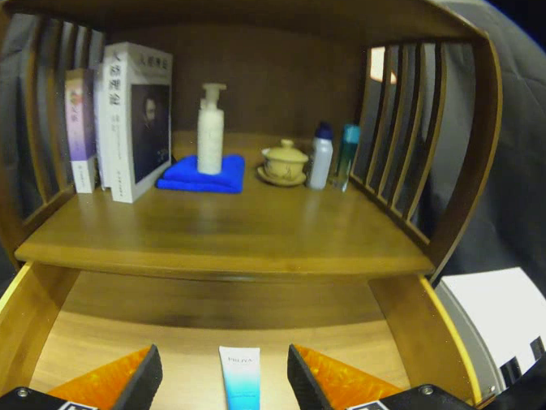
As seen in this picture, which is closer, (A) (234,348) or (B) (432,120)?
(A) (234,348)

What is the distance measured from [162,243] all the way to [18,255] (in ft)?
0.581

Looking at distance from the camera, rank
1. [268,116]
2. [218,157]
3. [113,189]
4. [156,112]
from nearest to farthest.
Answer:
1. [113,189]
2. [156,112]
3. [218,157]
4. [268,116]

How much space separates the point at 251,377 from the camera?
0.225 m

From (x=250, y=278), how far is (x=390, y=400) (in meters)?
0.194

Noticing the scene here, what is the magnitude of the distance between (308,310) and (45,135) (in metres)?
0.458

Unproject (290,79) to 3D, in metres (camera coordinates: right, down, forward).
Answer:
(0.048, -0.290, 0.479)

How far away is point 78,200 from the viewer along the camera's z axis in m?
0.316

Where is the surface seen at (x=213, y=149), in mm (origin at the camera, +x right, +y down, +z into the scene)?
(-93, -105, 419)

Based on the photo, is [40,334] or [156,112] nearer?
[40,334]

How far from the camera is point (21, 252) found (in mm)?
190

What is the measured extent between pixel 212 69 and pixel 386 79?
31.9cm

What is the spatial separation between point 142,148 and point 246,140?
234mm

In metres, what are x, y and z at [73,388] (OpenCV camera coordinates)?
(-0.080, 0.086, 0.060)

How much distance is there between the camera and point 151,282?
1.106 feet

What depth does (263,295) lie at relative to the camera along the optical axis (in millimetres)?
357

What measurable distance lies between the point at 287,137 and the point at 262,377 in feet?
1.597

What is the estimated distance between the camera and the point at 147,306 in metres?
0.295

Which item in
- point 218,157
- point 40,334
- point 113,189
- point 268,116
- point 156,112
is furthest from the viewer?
point 268,116

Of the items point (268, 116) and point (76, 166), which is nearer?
point (76, 166)

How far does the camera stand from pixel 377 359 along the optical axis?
27.5 centimetres

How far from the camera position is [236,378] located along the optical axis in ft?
0.719

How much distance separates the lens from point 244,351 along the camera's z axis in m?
0.263
